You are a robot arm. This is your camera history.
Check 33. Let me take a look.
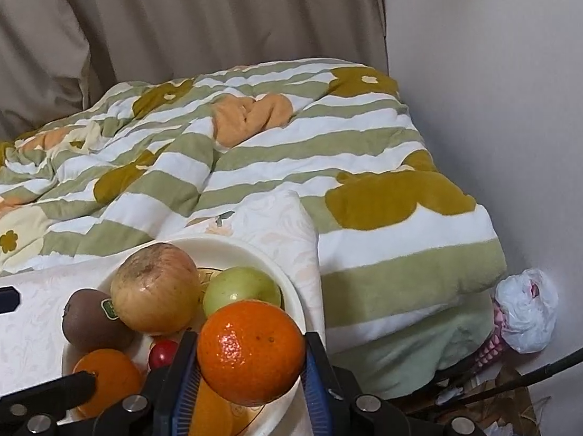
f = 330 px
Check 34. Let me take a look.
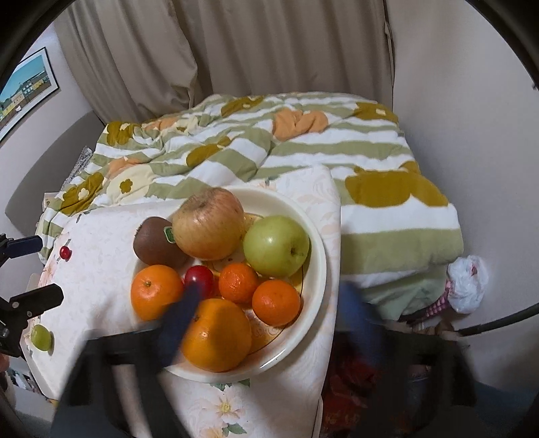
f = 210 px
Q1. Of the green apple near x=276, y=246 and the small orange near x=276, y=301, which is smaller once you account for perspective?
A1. small orange

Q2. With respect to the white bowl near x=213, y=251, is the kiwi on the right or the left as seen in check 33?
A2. left

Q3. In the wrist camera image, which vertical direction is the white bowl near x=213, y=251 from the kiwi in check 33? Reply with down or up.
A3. up

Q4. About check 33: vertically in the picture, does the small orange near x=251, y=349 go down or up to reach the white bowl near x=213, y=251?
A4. up

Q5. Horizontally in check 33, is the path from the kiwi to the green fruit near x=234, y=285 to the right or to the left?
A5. right

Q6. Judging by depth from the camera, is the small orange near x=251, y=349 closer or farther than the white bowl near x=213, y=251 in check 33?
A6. closer

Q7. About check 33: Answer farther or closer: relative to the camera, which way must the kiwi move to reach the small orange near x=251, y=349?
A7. closer

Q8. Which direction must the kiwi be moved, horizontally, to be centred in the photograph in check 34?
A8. right

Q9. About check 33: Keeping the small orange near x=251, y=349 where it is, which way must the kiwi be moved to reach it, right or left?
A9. right

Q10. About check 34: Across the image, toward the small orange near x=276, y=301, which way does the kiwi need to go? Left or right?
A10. right

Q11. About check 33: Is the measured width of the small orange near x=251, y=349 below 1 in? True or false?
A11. false

